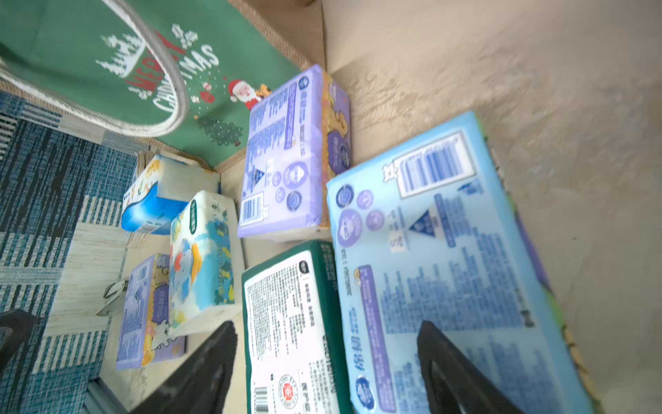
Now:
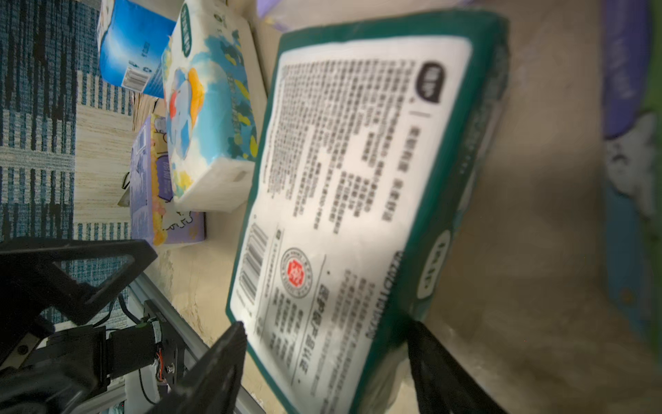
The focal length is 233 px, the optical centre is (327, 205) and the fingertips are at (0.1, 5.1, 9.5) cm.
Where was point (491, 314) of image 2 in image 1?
out of view
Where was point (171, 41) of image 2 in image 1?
[181, 217]
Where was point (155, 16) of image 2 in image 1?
[173, 201]
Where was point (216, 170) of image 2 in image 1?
[204, 313]
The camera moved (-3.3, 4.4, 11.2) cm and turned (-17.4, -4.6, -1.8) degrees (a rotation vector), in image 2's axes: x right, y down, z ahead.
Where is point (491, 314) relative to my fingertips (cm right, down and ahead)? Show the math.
In image 1: out of view, so can't triangulate
Depth by eye: about 9.6 cm
Right of the camera: about 6.8 cm
Down from the camera: about 4.2 cm
Offset = (right, down, depth) - fingertips = (6.8, 4.2, 9.6) - (0.1, 5.1, 9.5) = (6.7, -0.9, 0.1) cm
Would the fingertips close on that exact spot? no
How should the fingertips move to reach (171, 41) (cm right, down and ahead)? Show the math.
In image 1: (181, 217)
Lens distortion: small, but non-square pixels can throw off triangulation
Depth by eye: about 19.7 cm
Right of the camera: about -13.2 cm
Down from the camera: about -12.9 cm
Offset = (right, down, depth) - fingertips = (-13.2, -12.9, 19.7) - (0.1, 5.1, 9.5) = (-13.3, -18.0, 10.2) cm
Would the fingertips close on that exact spot? no
